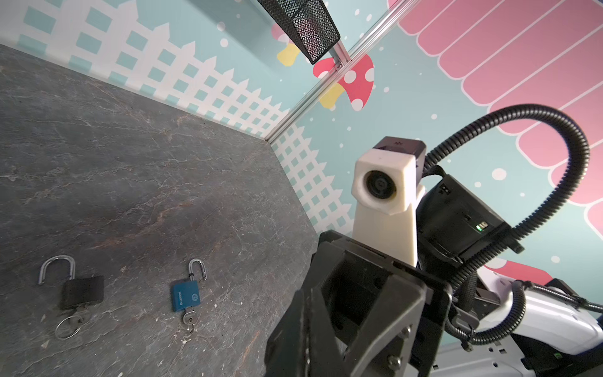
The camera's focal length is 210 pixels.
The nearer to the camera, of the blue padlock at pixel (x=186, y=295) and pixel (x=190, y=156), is the blue padlock at pixel (x=186, y=295).
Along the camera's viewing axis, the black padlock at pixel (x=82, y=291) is 0.241m out.
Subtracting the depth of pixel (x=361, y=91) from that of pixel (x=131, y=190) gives -0.430m.
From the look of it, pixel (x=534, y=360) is 0.295m from the camera.
